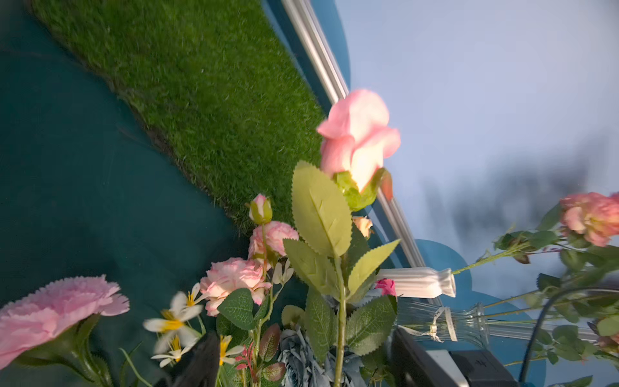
* **the white ribbed vase near 422,282 offset from fingertips along pointing direction:** 254 millimeters
* **fingers to the frilly pale pink carnation near 52,300 forward along the tool axis:** 34 millimeters
* **claw tip to the pink rosebud near 233,274 distance:** 151 millimeters
* **side shift to align with the frilly pale pink carnation near 52,300:** Left by 158 millimeters
